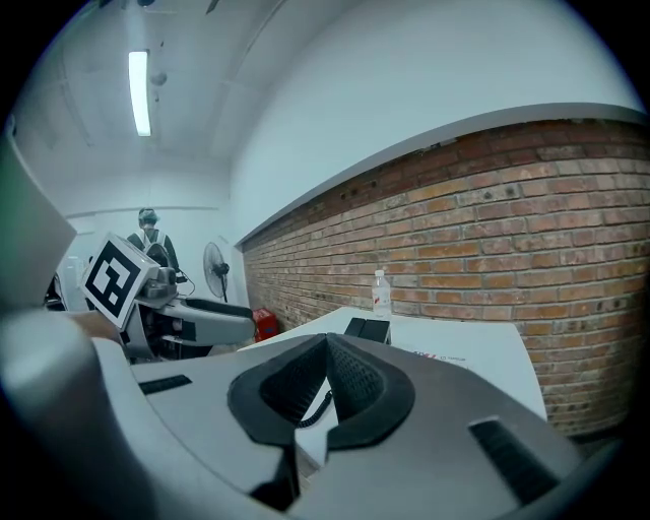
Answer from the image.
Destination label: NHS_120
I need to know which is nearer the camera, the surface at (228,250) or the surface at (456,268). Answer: The surface at (456,268).
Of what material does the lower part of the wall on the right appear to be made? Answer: Reddish-brown brick.
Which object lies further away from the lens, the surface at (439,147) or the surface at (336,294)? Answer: The surface at (336,294).
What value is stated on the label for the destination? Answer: The stated destination value is NHS_120.
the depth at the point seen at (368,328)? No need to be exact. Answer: Approximately 403 millimeters.
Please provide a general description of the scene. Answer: The photo shows an indoor room seen through a wide-angle lens, with a grey gripper with dark padded jaws in the foreground. A white table stands beyond it, with a bottle and a dark object on it. In the background, a person and a fan can be seen near a white wall.
